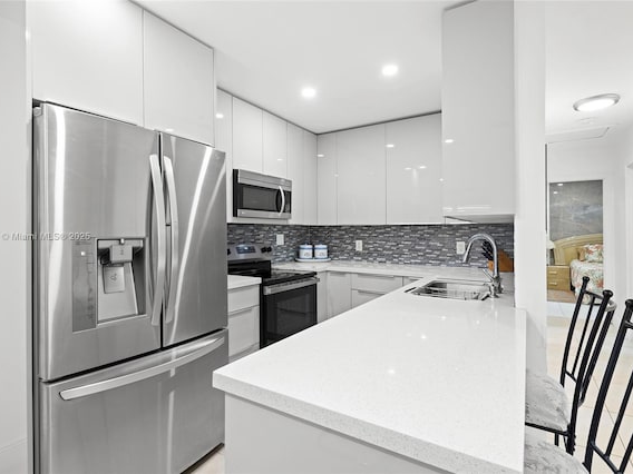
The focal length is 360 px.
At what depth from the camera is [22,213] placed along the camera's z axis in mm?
1353

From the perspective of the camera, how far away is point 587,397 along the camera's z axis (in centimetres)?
280

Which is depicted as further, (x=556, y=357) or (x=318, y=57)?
(x=556, y=357)

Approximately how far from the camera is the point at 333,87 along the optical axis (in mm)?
2796

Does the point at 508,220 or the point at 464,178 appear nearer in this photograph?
the point at 464,178

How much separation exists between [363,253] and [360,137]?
1288mm

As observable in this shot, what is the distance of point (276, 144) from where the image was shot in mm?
3432

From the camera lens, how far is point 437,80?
8.73 feet

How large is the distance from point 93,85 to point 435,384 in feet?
5.89

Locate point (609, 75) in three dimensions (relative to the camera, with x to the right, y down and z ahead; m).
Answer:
(2.28, -1.26, 2.85)

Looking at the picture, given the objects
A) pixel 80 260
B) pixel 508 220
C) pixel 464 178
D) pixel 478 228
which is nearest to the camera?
pixel 80 260

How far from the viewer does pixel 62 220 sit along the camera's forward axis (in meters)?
1.34

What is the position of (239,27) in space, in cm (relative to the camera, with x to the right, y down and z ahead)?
(-43, -117, 196)

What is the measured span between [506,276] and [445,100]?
4.11 feet

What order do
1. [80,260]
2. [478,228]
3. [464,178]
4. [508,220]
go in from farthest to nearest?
[478,228]
[508,220]
[464,178]
[80,260]

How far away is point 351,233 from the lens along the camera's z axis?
4201 mm

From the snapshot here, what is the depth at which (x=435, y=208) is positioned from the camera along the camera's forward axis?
342 centimetres

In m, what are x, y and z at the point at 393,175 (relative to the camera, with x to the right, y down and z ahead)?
(0.78, -0.62, 3.61)

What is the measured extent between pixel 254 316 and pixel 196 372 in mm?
773

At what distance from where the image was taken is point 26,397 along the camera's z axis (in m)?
1.34

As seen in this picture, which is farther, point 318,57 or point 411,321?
point 318,57

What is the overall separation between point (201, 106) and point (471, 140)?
1.51 meters

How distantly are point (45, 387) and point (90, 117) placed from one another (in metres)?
1.07
